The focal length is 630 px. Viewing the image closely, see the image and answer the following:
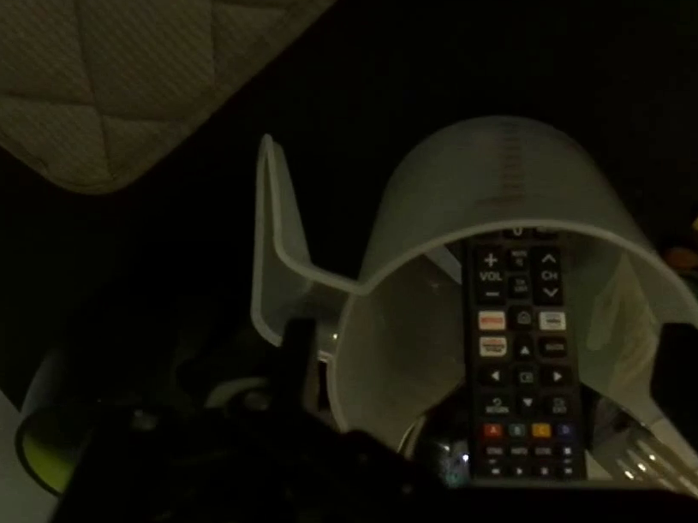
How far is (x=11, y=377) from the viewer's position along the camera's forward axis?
41.8 cm

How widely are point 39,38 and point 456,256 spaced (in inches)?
7.66

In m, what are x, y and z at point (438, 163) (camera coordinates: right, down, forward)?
(0.034, -0.037, 0.237)

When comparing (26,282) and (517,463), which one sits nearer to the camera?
(517,463)

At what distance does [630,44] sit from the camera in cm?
25.1

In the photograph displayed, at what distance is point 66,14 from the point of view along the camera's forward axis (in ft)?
0.836

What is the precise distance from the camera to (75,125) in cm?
28.4

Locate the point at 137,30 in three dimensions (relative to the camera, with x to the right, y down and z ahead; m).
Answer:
(-0.084, -0.092, 0.256)

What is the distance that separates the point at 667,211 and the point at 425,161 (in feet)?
0.421

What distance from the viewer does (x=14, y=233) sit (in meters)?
0.342

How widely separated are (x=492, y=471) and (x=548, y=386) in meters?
0.038

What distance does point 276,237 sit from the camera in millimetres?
201

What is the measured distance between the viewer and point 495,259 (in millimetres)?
243

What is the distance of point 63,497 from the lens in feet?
0.296

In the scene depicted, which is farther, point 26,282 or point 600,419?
point 26,282

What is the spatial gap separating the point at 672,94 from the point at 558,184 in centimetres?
10.3

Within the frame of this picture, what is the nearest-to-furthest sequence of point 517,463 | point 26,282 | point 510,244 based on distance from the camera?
1. point 517,463
2. point 510,244
3. point 26,282

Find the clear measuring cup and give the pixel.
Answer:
(491, 176)
